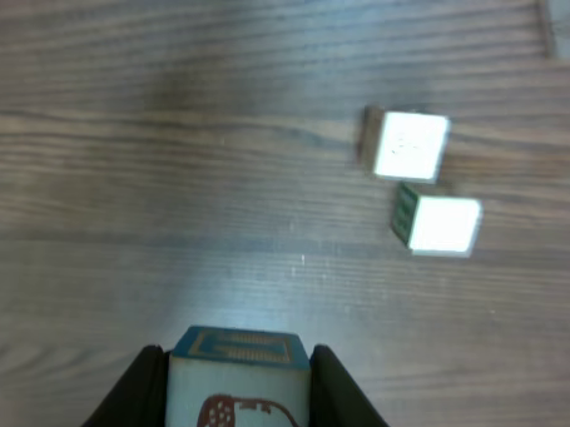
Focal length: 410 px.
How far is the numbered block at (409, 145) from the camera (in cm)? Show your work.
True span ~ 3.9 cm
Endpoints: (363, 139), (443, 151)
Apparent span = sqrt((443 - 363)**2 + (151 - 139)**2) = 81 px
Depth = focal length * true span / apparent span = 410 * 3.9 / 81 = 19.7 cm
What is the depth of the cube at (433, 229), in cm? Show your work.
True span ~ 3.2 cm
Endpoints: (428, 254), (441, 196)
Apparent span = sqrt((441 - 428)**2 + (254 - 196)**2) = 59 px
Depth = focal length * true span / apparent span = 410 * 3.2 / 59 = 22.2 cm
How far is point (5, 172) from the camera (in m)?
0.240
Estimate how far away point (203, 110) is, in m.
0.222
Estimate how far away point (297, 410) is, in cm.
8.5
